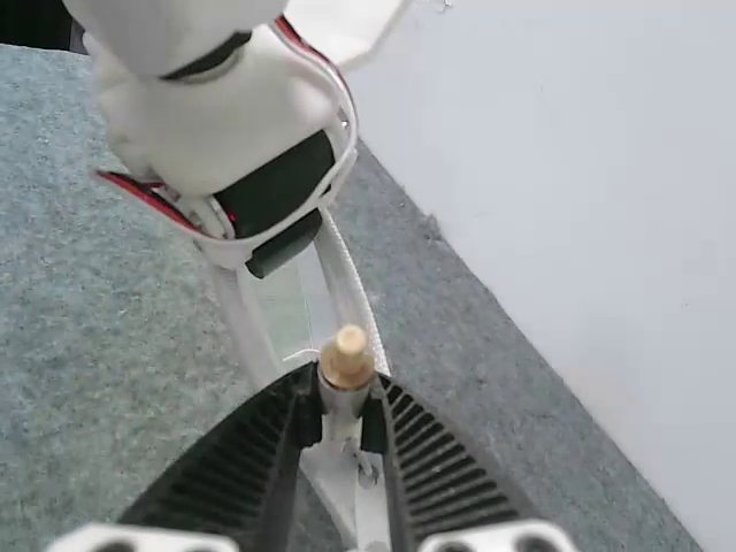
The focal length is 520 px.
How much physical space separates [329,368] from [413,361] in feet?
0.929

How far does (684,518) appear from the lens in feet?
1.295

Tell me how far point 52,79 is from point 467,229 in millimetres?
376

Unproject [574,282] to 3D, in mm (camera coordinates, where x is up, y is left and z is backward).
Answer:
(-5, -162, -430)

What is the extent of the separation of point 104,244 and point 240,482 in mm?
304

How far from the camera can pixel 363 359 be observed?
114 millimetres

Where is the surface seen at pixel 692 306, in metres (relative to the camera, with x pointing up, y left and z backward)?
(-0.021, -0.222, -0.368)

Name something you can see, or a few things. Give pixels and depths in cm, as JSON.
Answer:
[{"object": "pale wall", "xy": [575, 173], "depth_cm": 42.0}]

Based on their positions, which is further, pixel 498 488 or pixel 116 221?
pixel 116 221

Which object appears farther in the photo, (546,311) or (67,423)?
(546,311)

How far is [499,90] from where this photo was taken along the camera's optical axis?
1.510 feet

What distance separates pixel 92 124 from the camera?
0.406 meters

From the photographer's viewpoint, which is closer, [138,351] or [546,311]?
[138,351]

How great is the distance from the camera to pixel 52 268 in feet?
1.030

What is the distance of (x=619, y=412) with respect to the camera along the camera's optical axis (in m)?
0.415

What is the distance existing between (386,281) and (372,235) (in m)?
0.055

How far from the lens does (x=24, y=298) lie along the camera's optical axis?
295 millimetres

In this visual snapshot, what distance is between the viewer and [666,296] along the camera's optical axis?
1.247ft
